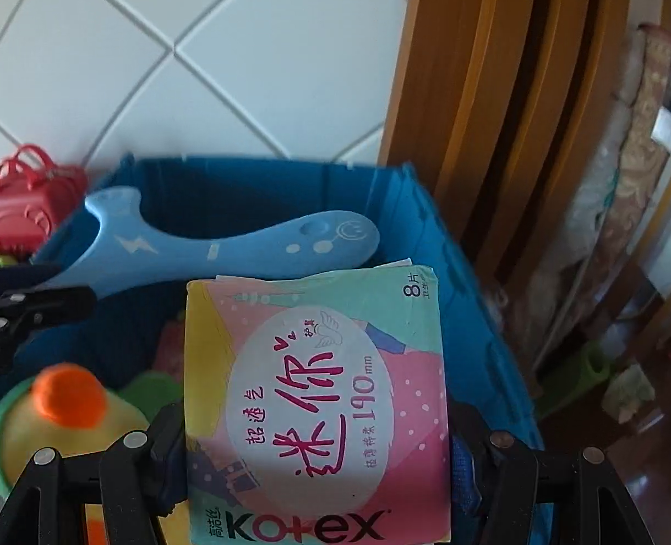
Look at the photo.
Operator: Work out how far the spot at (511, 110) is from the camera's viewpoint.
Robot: 53.8 centimetres
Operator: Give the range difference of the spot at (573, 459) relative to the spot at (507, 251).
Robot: -71.3 centimetres
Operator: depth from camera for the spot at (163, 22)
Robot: 44.5 centimetres
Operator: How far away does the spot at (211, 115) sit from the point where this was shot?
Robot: 59.4 centimetres
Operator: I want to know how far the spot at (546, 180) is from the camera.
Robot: 64.6 centimetres
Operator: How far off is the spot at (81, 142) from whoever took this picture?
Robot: 55.5 centimetres
